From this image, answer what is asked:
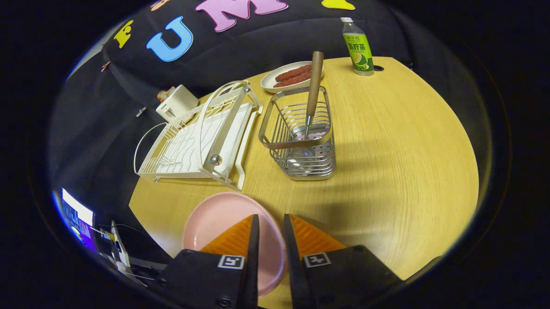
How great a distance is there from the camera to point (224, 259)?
6.2 cm

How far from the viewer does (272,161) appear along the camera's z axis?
262 mm

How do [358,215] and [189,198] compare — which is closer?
[358,215]

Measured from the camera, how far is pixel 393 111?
0.677 feet

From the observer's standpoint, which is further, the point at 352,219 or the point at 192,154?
the point at 192,154

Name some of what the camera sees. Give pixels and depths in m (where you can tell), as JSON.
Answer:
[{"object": "dish rack", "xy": [197, 138]}, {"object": "screen", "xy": [76, 214]}, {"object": "spoon", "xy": [314, 86], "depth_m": 0.165}, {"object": "counter", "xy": [387, 168], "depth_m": 0.165}, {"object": "pink plate", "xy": [220, 223], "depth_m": 0.204}, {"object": "white box", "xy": [177, 102], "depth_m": 0.482}]

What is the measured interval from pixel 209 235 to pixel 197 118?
53.3 centimetres

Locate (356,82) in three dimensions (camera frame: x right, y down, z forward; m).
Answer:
(0.201, -0.201, 0.292)

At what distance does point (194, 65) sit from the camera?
561 mm

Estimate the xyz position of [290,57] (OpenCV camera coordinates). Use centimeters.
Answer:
(7.1, -48.1, 52.7)

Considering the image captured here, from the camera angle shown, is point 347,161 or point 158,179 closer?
point 347,161

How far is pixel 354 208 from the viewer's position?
15.9 cm

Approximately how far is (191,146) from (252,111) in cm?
24.3

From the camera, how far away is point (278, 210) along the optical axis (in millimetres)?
203

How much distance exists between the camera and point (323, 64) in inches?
16.03

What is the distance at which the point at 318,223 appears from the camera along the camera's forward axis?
0.169 m

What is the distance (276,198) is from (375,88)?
13.33 inches
